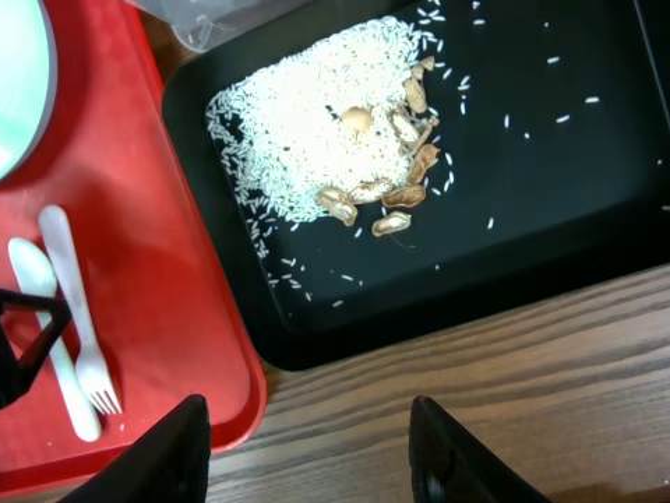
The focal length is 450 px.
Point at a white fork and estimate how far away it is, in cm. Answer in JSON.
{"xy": [94, 377], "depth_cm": 32.8}
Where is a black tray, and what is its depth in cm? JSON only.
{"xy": [578, 193], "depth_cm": 25.8}
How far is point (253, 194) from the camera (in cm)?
29.1
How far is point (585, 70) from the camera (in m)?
0.25
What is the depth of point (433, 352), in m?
0.29
